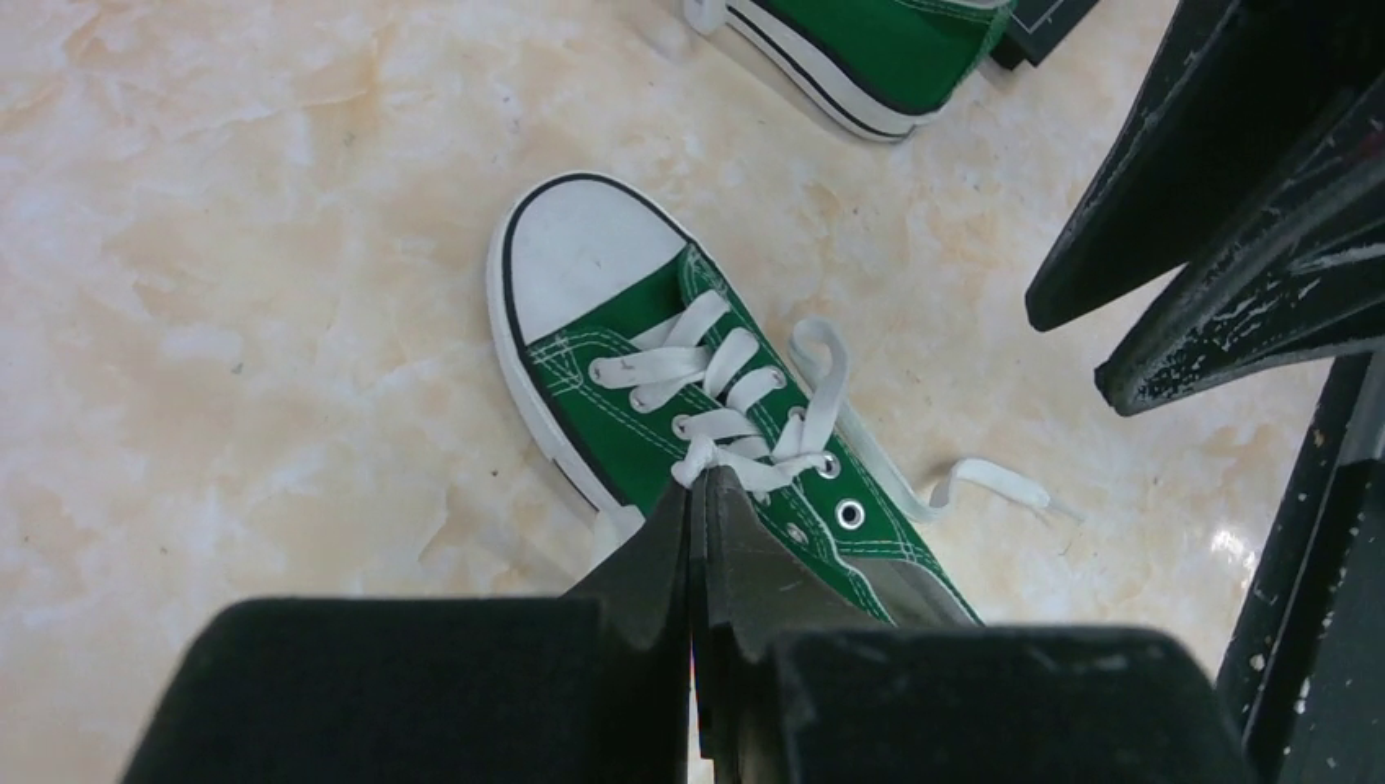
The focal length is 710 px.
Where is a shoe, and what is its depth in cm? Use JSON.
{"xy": [655, 391], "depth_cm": 23.3}
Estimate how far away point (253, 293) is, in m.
0.256
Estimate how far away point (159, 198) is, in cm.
25.6
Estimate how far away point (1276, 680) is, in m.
0.330
